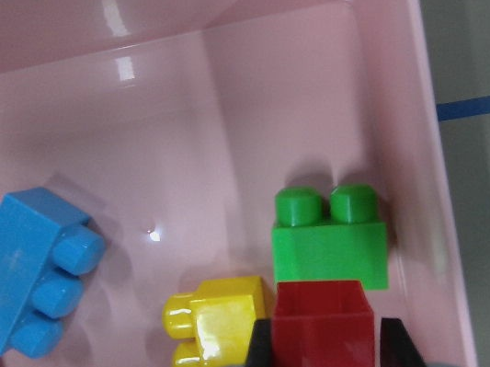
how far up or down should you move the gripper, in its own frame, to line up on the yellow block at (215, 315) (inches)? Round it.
It's 1 in down.
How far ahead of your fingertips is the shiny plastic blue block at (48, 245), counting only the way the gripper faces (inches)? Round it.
3 in.
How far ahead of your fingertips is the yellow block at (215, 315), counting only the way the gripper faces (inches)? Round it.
3 in.
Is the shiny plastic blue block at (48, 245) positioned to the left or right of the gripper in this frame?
Left, that's it.
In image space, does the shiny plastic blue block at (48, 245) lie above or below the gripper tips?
In the photo, the shiny plastic blue block at (48, 245) is above the gripper tips.
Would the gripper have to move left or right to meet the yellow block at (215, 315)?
Pretty sure it's left.
